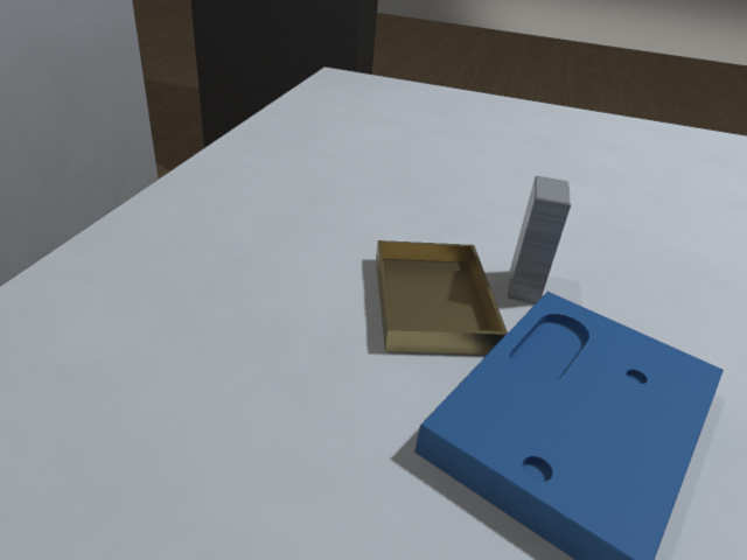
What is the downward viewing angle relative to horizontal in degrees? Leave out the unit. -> 35
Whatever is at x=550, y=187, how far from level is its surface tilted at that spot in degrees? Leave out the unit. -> 0
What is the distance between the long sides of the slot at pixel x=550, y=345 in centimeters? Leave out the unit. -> 2
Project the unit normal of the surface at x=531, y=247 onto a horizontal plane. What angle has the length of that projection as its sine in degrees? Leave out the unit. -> 90
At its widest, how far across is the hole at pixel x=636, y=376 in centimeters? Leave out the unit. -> 1
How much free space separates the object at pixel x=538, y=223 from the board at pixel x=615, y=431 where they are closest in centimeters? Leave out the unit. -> 1
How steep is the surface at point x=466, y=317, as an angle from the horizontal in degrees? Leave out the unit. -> 0
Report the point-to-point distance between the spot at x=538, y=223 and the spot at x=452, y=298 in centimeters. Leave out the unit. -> 6
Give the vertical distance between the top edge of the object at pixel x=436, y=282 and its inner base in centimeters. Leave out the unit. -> 1
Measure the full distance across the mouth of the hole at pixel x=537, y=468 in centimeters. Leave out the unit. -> 1
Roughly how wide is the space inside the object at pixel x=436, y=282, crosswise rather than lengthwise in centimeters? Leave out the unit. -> 5
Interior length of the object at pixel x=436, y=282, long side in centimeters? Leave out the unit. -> 8
